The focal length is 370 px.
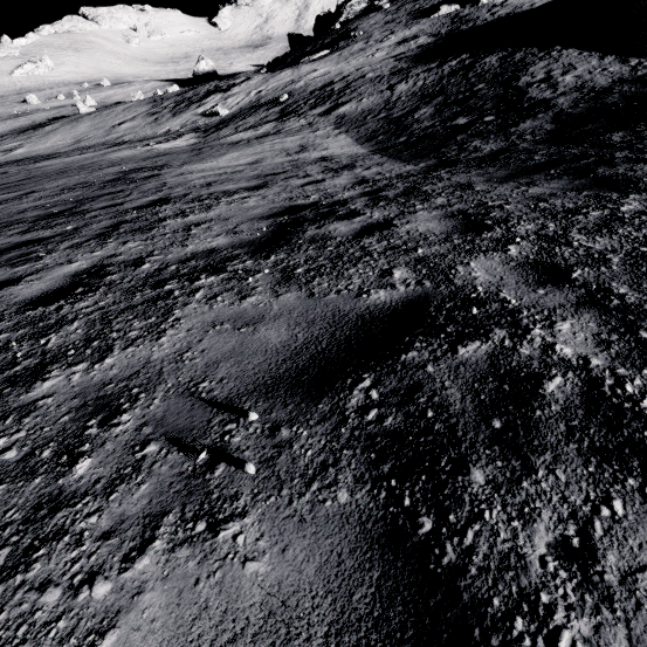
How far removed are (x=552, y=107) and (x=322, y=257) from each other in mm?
11706

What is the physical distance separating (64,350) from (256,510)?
1.98 metres

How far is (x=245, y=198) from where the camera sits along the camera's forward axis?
6.97 metres

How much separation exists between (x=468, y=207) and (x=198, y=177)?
7.67 m

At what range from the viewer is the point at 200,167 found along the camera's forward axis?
11.5 m

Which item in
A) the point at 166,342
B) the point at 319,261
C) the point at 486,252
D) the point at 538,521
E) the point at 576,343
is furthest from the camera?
the point at 319,261

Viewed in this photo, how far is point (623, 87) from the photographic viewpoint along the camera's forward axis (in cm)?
1168

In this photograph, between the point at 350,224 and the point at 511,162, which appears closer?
the point at 350,224

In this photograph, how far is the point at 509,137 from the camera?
961 cm

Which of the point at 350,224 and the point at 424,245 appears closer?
the point at 424,245

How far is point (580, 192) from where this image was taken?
4.67 meters

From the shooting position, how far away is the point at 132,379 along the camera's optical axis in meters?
2.06

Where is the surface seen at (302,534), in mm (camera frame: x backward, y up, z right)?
(-1177, -682, -70)

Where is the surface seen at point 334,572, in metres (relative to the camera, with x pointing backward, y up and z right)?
(-1.07, -0.73, 0.03)

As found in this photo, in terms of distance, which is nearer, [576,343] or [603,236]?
[576,343]

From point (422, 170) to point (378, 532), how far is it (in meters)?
8.29

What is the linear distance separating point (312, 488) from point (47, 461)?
1196 millimetres

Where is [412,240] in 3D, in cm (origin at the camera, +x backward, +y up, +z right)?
(-373, 80, 85)

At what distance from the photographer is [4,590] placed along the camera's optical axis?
1.09 m

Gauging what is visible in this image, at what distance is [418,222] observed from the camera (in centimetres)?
431

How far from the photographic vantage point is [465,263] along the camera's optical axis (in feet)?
9.90

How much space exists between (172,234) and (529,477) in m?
4.98

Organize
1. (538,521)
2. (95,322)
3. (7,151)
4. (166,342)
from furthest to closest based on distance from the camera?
(7,151)
(95,322)
(166,342)
(538,521)
